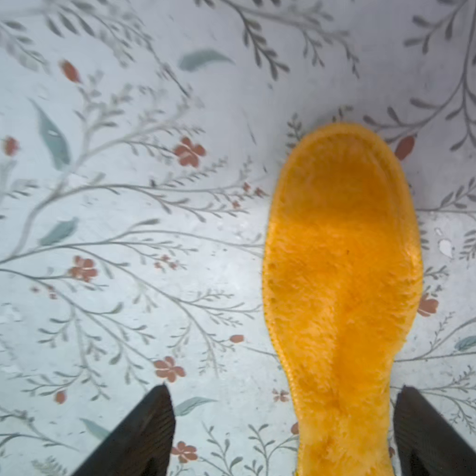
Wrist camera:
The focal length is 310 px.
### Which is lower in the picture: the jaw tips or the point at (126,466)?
the point at (126,466)

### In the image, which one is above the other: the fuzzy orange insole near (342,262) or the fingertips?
the fuzzy orange insole near (342,262)

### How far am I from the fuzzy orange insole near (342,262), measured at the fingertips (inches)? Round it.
3 in

